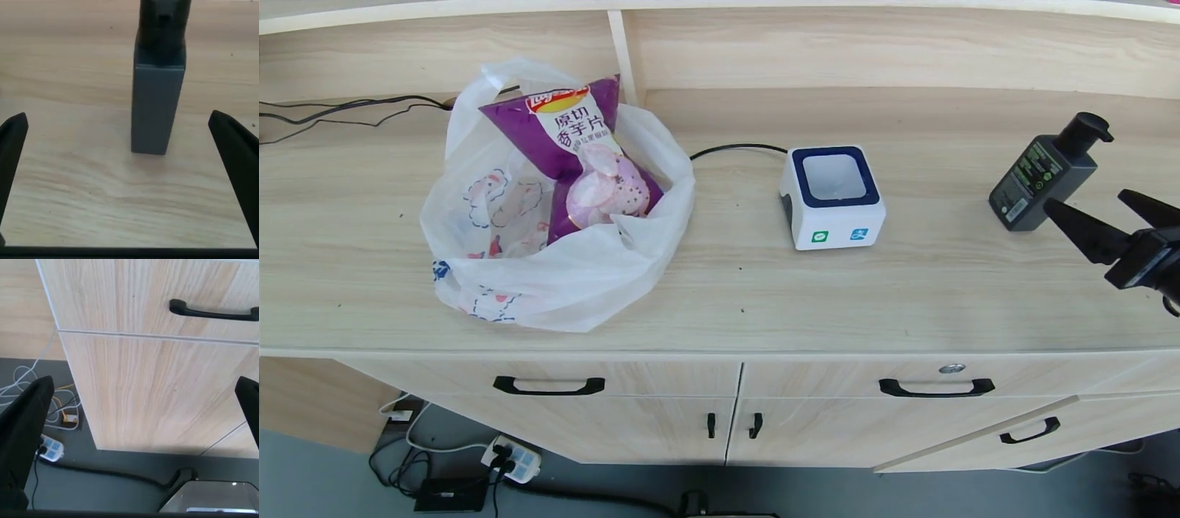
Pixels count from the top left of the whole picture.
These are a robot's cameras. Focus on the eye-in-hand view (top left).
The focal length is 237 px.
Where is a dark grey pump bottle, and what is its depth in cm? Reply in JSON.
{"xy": [159, 94], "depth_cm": 17.0}
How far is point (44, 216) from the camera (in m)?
0.200
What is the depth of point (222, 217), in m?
0.192
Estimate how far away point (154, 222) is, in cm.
19.2
